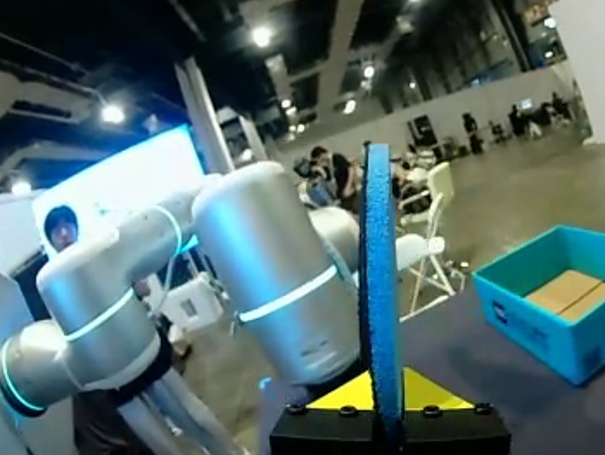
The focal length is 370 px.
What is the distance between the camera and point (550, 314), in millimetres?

Depth: 492 millimetres.

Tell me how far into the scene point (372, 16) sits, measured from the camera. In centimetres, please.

It's roughly 624.3 centimetres from the lens.

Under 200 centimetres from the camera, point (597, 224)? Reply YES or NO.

NO

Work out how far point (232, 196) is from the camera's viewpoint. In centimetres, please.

Approximately 28.8 centimetres.

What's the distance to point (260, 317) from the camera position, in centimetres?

Estimated at 28.8 centimetres.

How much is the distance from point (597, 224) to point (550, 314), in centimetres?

Close to 284.8 centimetres.

